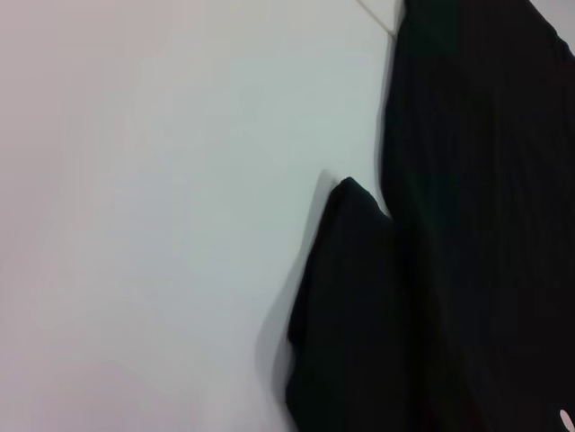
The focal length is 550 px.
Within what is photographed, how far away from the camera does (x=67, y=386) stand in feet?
0.501

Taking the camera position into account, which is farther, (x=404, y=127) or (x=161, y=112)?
(x=404, y=127)

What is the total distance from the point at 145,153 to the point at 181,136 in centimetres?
1.9

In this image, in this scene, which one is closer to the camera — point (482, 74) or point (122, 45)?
point (122, 45)

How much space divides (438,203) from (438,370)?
101mm

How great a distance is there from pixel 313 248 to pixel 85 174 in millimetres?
101

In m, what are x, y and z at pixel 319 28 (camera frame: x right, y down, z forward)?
(0.021, -0.105, 0.302)

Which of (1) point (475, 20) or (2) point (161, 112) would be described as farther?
(1) point (475, 20)

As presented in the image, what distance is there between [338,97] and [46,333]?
19.3cm

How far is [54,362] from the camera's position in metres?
0.153

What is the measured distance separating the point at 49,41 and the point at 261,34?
0.359ft

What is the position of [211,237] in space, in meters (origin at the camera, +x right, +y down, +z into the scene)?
(-0.026, 0.007, 0.203)

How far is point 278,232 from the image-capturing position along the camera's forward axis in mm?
227

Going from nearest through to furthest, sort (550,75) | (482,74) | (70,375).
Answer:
(70,375) → (482,74) → (550,75)

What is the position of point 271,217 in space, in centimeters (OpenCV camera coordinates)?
(-0.4, -0.1, 22.8)

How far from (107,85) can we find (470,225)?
227mm

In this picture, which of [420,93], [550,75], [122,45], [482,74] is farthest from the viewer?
[550,75]

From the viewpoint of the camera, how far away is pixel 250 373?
0.194 metres

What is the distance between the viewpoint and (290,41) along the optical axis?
0.280 metres

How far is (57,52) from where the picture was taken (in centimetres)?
18.7

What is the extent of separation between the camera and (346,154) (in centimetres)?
27.8

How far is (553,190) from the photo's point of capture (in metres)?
0.442

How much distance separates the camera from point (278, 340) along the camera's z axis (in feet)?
0.680
